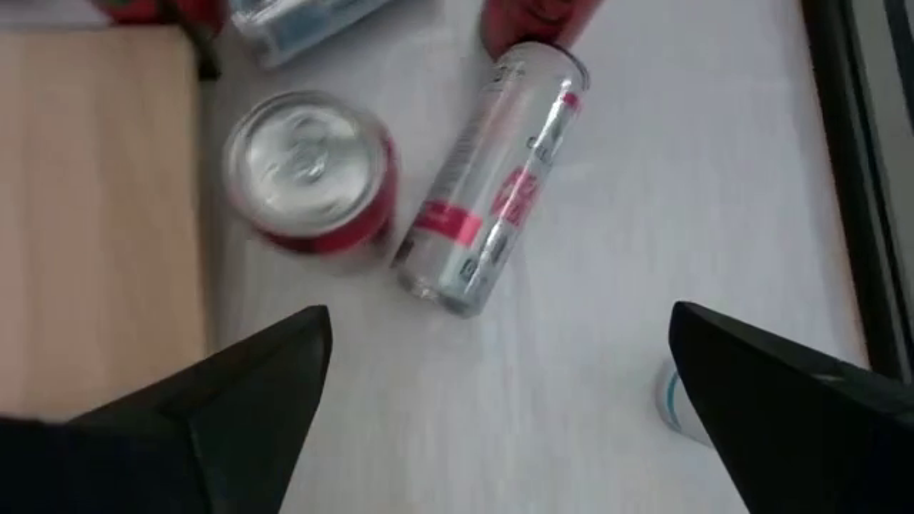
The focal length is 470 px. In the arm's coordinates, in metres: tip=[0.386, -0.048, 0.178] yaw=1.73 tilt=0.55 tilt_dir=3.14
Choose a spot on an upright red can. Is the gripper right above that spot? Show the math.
Upright red can: at (309, 170)
Going straight down, the gripper lands at: (442, 337)
Offset right in the image ≈ -0.058 m
Offset up in the image ≈ 0.058 m
Image right, in the arm's axes = (cos(yaw), sin(yaw)) = (cos(1.73), sin(1.73)) = (-0.159, 0.987)
Image up, in the arm's axes = (-sin(yaw), cos(yaw)) = (-0.987, -0.159)
Move = offset right × image right + offset up × image up = -0.058 × (-0.159, 0.987) + 0.058 × (-0.987, -0.159) = (-0.048, -0.066) m
Goal = tip + move = (0.386, -0.048) + (-0.048, -0.066) = (0.338, -0.114) m
Length of the move = √((-0.048)² + (-0.066)²) = 0.082 m
Lined up (within 0.02 m)? 0.082 ≥ 0.02, so no
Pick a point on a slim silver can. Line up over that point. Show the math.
Slim silver can: at (491, 180)
Going straight down, the gripper lands at: (442, 337)
Offset right in the image ≈ 0.020 m
Offset up in the image ≈ 0.080 m
Image right, in the arm's axes = (cos(yaw), sin(yaw)) = (cos(1.73), sin(1.73)) = (-0.159, 0.987)
Image up, in the arm's axes = (-sin(yaw), cos(yaw)) = (-0.987, -0.159)
Move = offset right × image right + offset up × image up = 0.020 × (-0.159, 0.987) + 0.080 × (-0.987, -0.159) = (-0.082, 0.007) m
Goal = tip + move = (0.386, -0.048) + (-0.082, 0.007) = (0.304, -0.041) m
Length of the move = √((-0.082)² + 0.007²) = 0.082 m
Lined up to begin with (within 0.02 m)? 0.082 ≥ 0.02, so no
